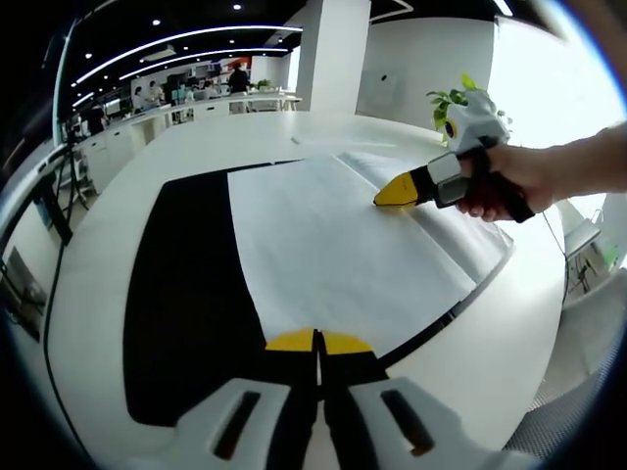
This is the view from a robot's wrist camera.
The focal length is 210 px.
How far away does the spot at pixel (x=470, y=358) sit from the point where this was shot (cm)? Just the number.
10.4

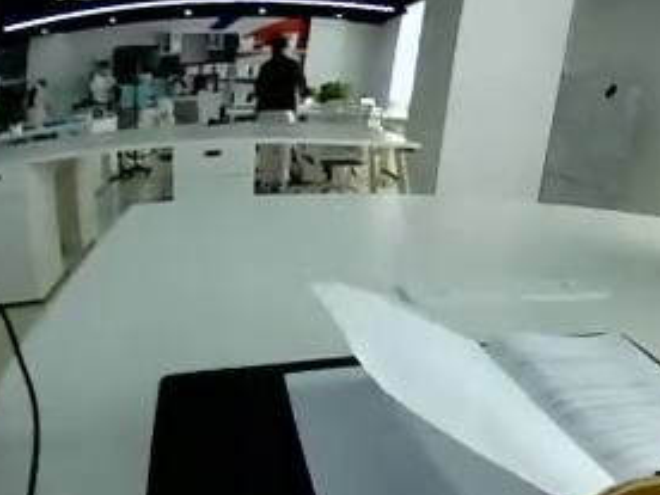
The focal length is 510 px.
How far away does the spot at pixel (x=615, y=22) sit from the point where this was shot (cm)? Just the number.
304.9

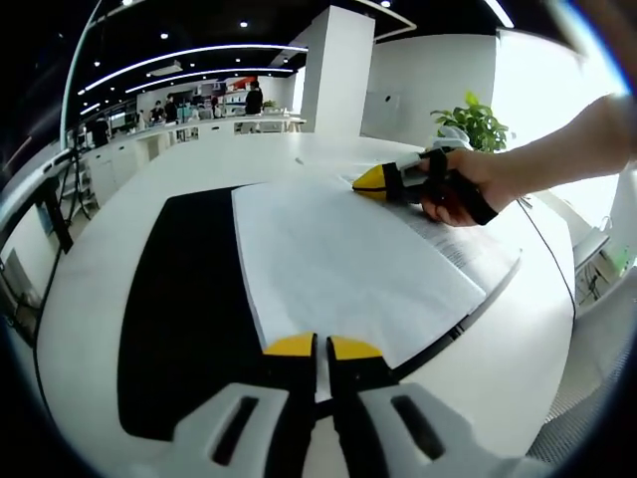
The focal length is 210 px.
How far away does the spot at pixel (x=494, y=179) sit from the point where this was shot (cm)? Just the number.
17.6

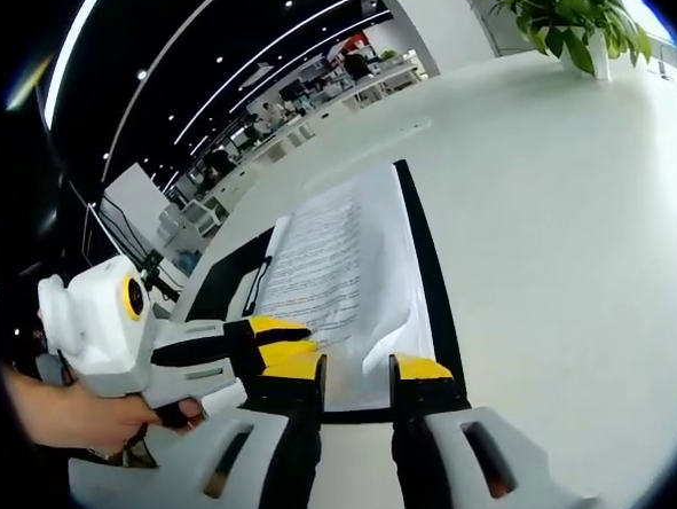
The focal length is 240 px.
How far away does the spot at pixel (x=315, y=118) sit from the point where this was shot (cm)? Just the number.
209.4

